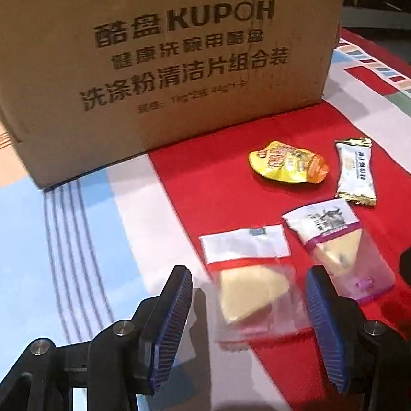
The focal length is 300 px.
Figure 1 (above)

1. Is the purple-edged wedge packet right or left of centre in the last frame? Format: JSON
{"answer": "right"}
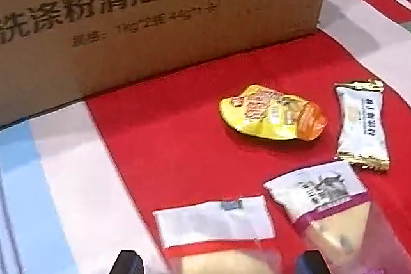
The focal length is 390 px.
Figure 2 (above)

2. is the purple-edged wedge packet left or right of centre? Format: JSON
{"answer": "right"}
